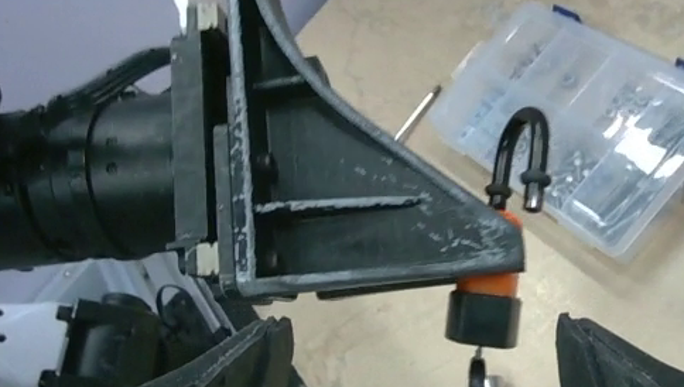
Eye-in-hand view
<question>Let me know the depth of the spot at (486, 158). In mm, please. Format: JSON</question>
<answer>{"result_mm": 460}</answer>
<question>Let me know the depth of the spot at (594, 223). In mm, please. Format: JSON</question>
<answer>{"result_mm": 387}</answer>
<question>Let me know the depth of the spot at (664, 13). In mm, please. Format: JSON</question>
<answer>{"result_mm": 465}</answer>
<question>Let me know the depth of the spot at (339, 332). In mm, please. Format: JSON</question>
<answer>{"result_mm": 521}</answer>
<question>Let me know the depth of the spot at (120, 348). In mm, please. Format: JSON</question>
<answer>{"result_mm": 474}</answer>
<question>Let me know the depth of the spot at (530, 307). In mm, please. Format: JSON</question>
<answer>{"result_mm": 431}</answer>
